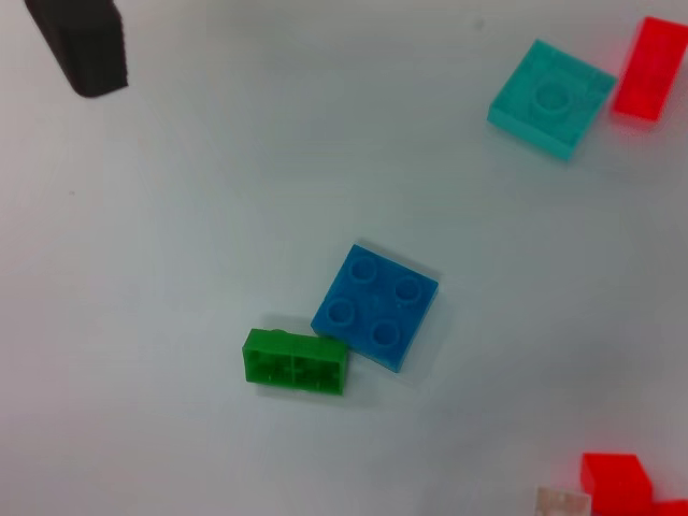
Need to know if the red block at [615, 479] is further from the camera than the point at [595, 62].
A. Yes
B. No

B. No

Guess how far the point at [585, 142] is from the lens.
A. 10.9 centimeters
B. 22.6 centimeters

B. 22.6 centimeters

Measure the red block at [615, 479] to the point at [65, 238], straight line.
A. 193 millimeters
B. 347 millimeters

A. 193 millimeters

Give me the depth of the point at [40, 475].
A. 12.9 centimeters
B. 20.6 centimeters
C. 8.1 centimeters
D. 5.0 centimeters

B. 20.6 centimeters

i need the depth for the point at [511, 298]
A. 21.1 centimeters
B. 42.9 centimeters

A. 21.1 centimeters

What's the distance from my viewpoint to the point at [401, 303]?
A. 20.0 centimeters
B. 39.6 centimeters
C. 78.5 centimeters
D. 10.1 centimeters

A. 20.0 centimeters

